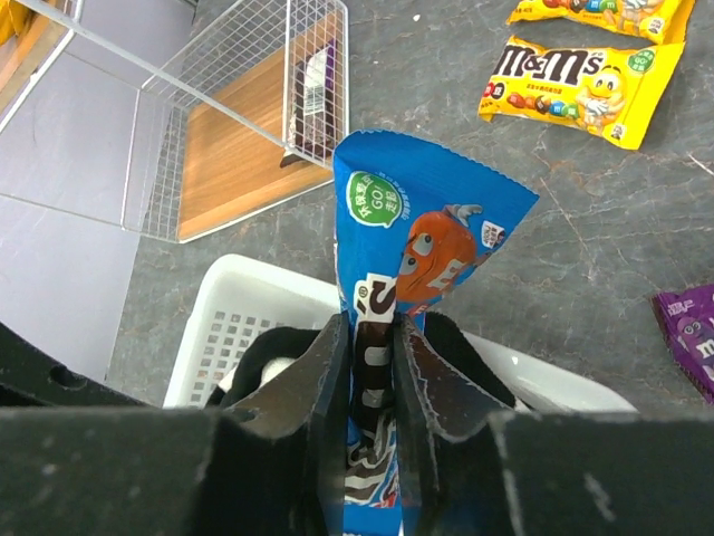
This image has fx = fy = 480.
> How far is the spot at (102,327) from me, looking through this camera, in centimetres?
Estimated at 79.7 cm.
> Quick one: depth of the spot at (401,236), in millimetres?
I'd estimate 125 mm.
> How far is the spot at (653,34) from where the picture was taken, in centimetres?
That's 28.9 cm.
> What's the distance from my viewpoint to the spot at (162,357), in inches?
Depth: 25.1 in.
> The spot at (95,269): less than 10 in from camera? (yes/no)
No
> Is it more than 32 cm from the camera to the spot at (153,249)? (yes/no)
Yes
